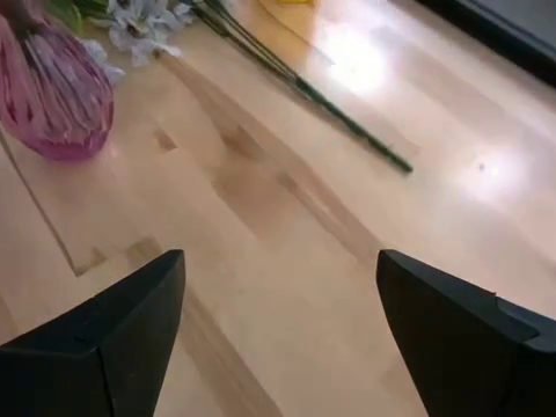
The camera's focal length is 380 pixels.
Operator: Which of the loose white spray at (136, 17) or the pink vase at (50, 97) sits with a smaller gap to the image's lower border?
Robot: the pink vase
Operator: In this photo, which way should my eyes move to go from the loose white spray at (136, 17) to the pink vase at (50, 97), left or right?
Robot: left
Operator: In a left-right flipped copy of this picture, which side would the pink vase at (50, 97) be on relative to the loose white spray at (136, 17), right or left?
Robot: right
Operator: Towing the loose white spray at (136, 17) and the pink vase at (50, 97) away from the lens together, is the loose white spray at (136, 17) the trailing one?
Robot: no
